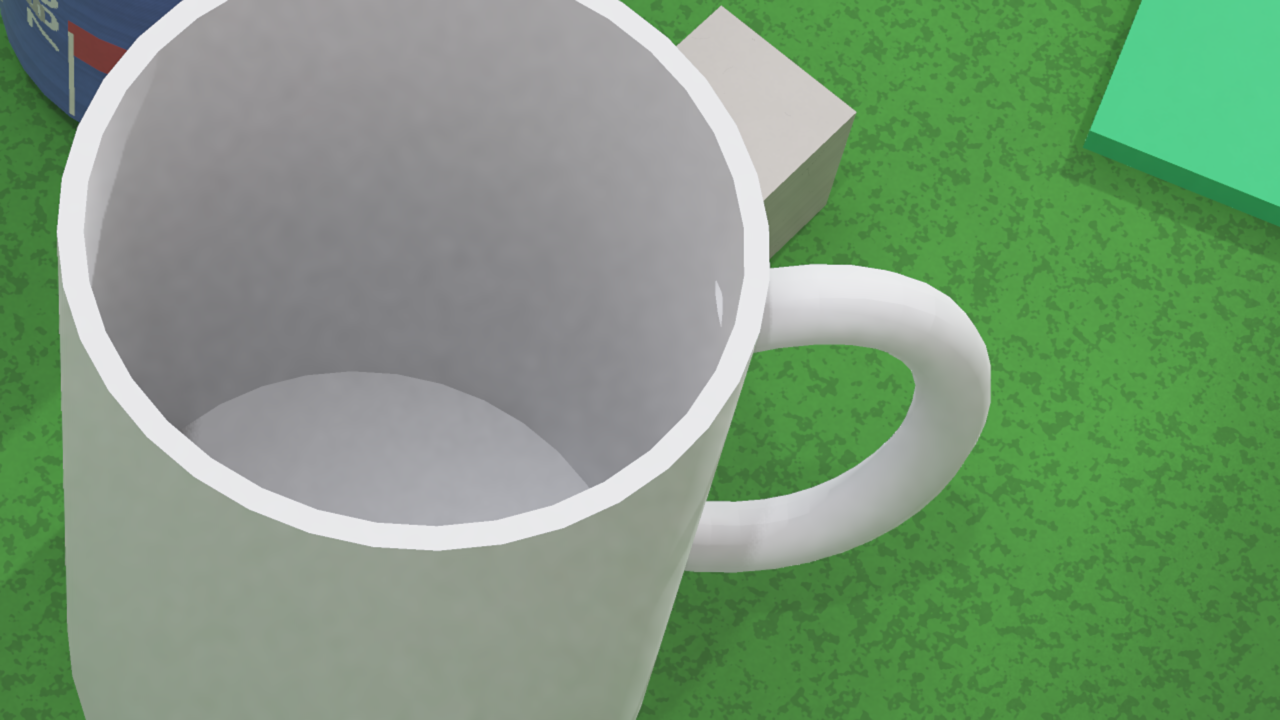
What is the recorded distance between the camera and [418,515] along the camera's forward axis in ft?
1.72

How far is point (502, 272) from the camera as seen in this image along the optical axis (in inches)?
19.79

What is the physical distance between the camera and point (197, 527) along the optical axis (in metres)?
0.41

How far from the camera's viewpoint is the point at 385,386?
53.4cm

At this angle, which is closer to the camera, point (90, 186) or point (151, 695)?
point (90, 186)

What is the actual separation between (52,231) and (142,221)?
0.09 m

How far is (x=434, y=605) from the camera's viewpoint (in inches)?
16.43

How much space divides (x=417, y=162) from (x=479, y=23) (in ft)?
0.12

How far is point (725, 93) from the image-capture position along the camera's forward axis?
53.9 cm

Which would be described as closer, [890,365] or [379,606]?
[379,606]

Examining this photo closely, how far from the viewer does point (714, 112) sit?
1.435 feet

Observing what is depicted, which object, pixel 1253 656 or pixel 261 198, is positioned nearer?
pixel 261 198

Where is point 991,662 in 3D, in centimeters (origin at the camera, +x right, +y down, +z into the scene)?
(5.1, 4.4, 52.9)

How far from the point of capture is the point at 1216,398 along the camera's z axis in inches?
21.87

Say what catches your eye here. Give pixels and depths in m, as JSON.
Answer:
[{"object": "mug", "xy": [434, 363], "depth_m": 0.530}]

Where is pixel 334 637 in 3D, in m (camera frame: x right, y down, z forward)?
(-0.036, 0.033, 0.426)

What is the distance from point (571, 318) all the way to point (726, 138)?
7.1 centimetres

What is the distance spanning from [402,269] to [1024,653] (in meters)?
0.11
